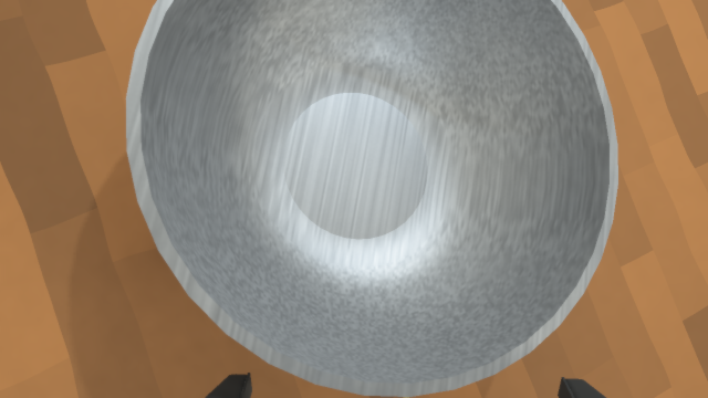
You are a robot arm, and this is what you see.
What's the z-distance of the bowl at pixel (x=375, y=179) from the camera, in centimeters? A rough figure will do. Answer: 17
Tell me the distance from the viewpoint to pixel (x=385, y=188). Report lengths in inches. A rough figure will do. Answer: 7
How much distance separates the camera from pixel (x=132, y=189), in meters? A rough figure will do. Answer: 0.15
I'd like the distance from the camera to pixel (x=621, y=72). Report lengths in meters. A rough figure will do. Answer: 0.21
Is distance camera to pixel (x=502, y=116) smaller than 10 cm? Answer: No.
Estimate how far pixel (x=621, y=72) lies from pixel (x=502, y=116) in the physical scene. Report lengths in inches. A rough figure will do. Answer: 3
